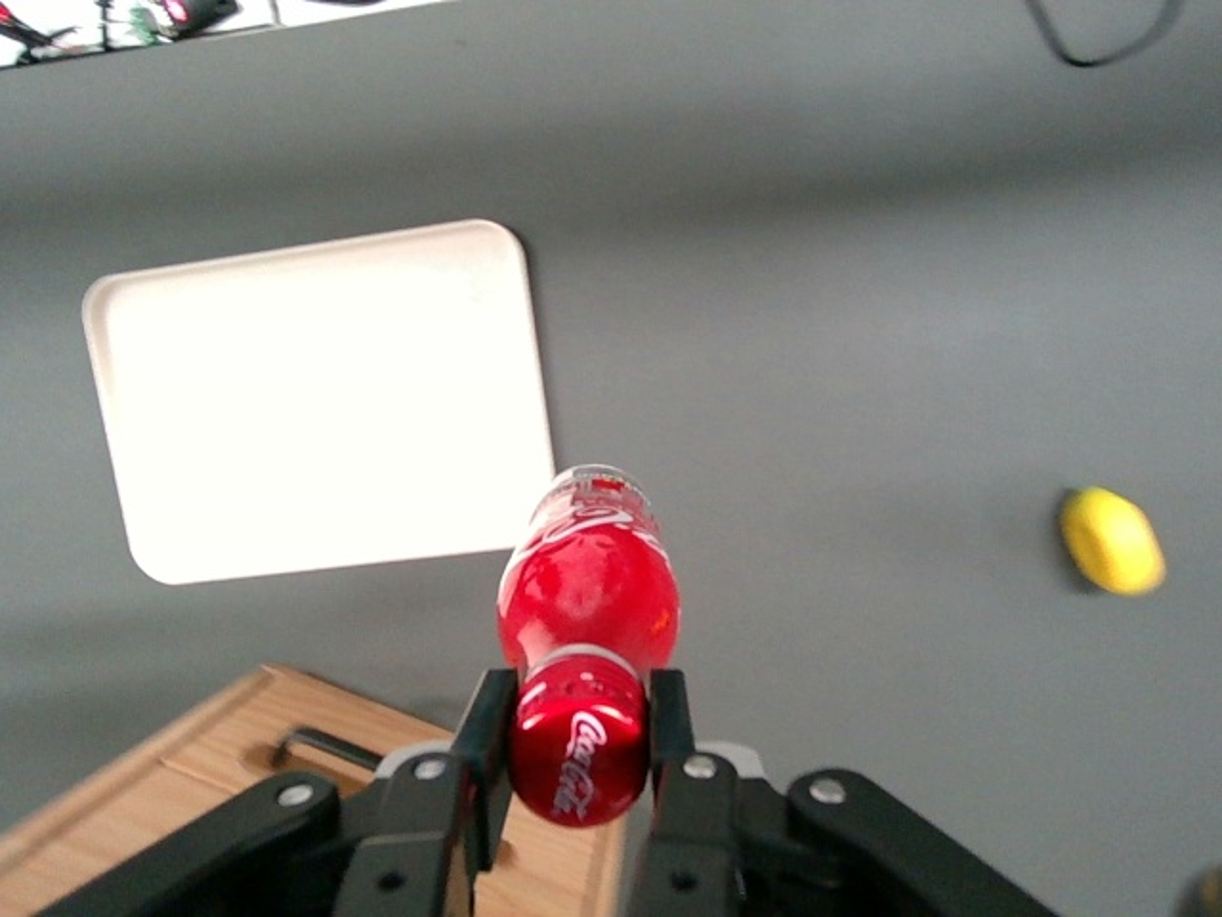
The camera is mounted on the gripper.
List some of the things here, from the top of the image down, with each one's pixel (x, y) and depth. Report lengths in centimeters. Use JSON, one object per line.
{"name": "white tray", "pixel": [363, 400], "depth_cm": 60.8}
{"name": "yellow lemon", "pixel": [1110, 541], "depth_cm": 54.6}
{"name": "wooden box", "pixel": [226, 744], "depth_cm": 51.4}

